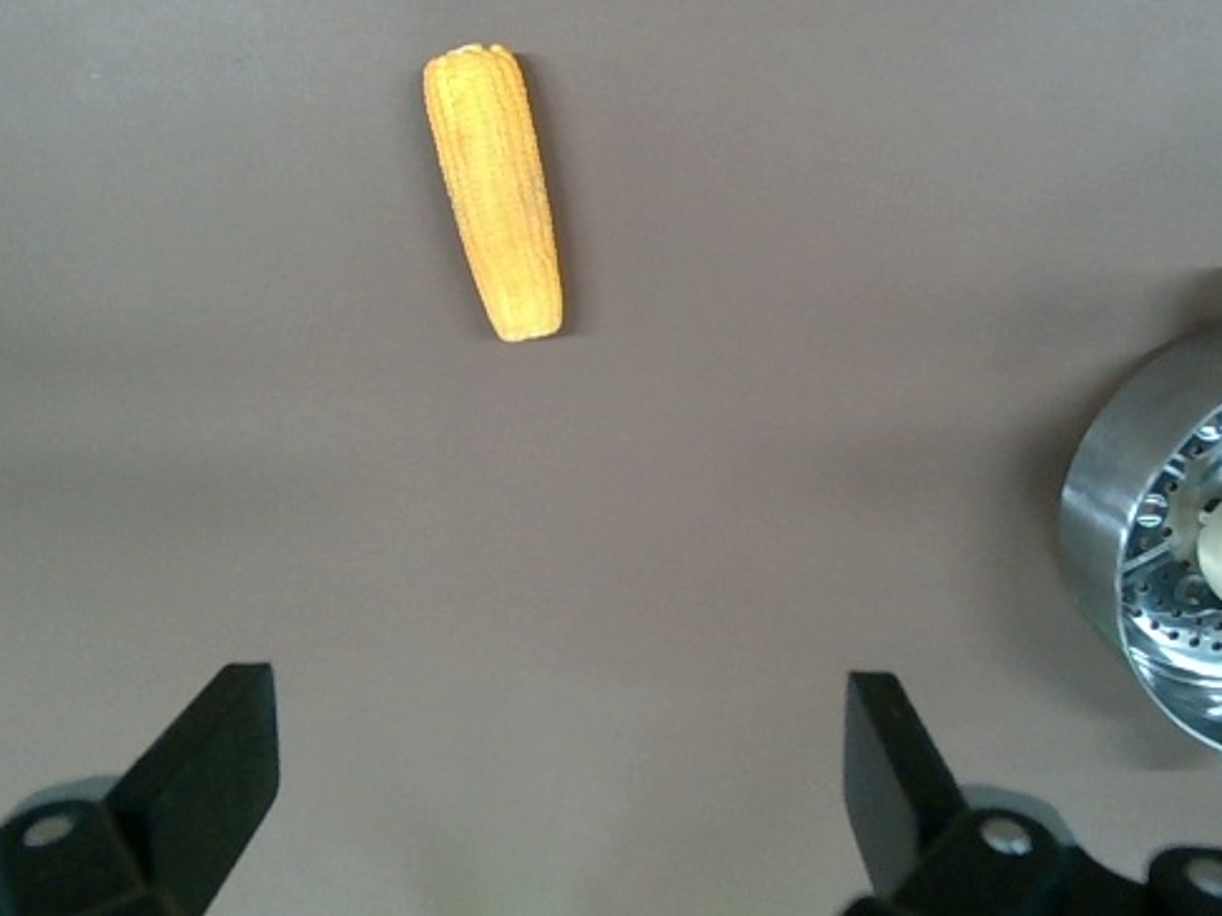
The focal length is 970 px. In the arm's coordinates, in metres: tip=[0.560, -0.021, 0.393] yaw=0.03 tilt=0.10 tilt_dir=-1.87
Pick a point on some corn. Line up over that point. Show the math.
Corn: pixel (480, 111)
Spot straight below the gripper: (629, 302)
Error right in the image ≈ -0.072 m
Error up in the image ≈ 0.105 m
Image right, in the arm's axes = (cos(yaw), sin(yaw)) = (cos(0.03), sin(0.03)) = (1.000, 0.030)
Image up, in the arm's axes = (-sin(yaw), cos(yaw)) = (-0.030, 1.000)
Move = error right × image right + error up × image up = -0.072 × (1.000, 0.030) + 0.105 × (-0.030, 1.000) = (-0.075, 0.103) m
New position = tip + move = (0.560, -0.021) + (-0.075, 0.103) = (0.485, 0.082) m
Length of the move = √((-0.075)² + 0.103²) = 0.127 m
Lined up to begin with (within 0.02 m)? 0.127 ≥ 0.02, so no
